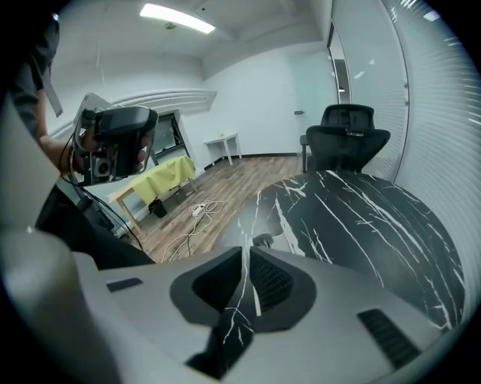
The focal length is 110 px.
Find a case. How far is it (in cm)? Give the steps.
Pixel: (264, 240)
Edges: (252, 240), (273, 240)
Apparent size = 273 - 252 = 21 px
Real size ≈ 4.9 cm
Depth = focal length × real size / apparent size = 110 × 4.9 / 21 = 25.7 cm
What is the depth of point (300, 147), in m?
2.371
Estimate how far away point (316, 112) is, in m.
1.779
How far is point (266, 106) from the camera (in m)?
2.213
